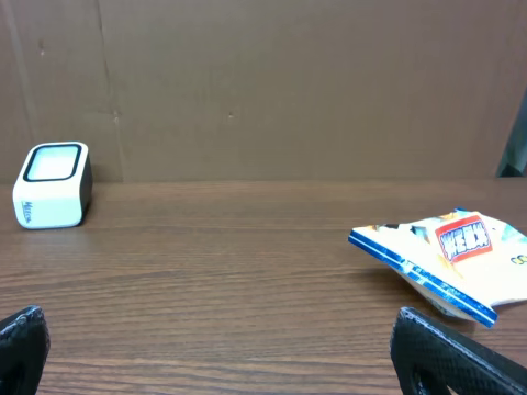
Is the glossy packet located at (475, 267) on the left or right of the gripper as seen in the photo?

Right, no doubt.

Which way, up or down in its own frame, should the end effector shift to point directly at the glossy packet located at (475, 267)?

It's down in the gripper's frame.

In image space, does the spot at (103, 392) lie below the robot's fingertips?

Yes.

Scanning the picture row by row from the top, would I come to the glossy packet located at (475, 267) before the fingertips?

Yes.

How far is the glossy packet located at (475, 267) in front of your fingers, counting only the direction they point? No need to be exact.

The glossy packet located at (475, 267): 23 cm.

